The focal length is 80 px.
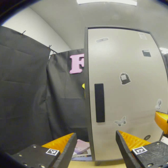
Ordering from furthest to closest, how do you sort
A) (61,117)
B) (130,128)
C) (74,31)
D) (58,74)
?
(74,31)
(58,74)
(61,117)
(130,128)

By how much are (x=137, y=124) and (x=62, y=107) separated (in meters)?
0.865

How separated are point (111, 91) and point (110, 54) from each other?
17.3 cm

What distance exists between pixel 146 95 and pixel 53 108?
1.010 metres

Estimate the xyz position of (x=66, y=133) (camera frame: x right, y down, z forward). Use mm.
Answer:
(-249, 709, 879)

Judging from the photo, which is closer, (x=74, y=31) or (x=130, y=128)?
(x=130, y=128)

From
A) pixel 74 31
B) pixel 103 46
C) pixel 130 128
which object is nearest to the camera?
pixel 130 128

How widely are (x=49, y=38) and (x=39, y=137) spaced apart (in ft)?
7.575

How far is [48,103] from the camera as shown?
0.978m

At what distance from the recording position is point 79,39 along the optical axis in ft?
8.364

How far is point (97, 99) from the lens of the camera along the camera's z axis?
30.5cm

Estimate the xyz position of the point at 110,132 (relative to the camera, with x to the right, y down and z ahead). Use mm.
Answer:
(103, 225, 272)

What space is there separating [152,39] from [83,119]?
1.060 m

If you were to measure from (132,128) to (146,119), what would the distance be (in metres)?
0.077

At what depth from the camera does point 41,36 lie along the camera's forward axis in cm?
142.7

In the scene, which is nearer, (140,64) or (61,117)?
(140,64)

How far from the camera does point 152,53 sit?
0.283 m

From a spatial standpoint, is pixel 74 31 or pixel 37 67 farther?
pixel 74 31

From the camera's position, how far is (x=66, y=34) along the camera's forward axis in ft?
7.204

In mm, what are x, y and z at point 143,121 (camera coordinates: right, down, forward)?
(247, 183, 251)

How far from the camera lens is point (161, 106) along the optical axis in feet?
0.793

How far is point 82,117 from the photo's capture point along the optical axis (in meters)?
0.889

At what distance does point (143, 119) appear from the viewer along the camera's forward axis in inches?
9.94
